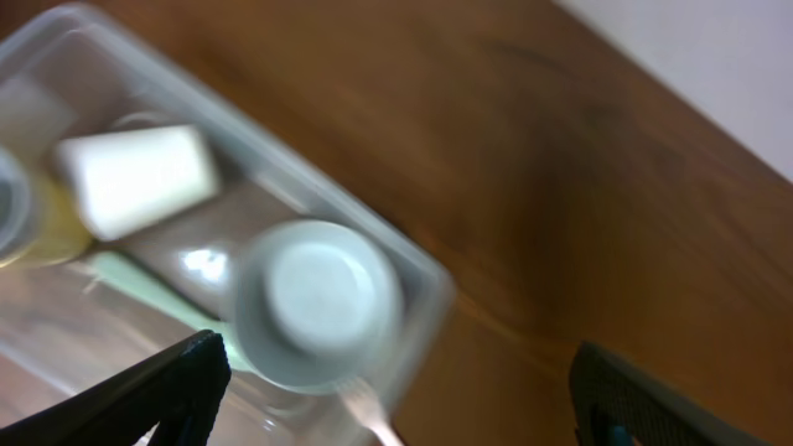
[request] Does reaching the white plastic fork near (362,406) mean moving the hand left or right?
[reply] Left, no doubt.
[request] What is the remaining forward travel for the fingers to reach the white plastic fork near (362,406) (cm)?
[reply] That'd be 17.7 cm.
